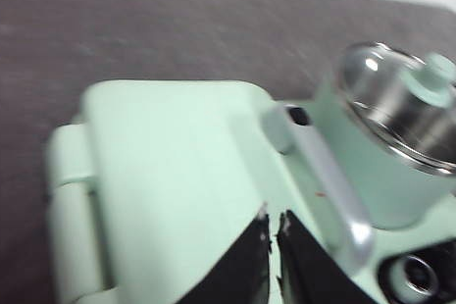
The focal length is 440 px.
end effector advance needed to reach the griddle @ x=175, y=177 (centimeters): 17.0
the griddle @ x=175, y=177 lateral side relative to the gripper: left
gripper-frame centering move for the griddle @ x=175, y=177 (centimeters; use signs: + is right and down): [-7.0, 7.5]
